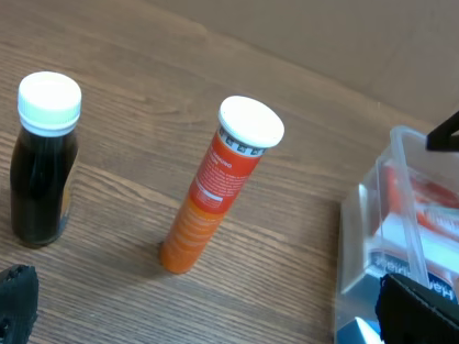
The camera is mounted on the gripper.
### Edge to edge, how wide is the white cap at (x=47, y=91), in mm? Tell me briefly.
The estimated width of the white cap at (x=47, y=91) is 28 mm.

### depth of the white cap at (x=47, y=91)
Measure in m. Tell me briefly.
The camera sees the white cap at (x=47, y=91) at a depth of 0.174 m.

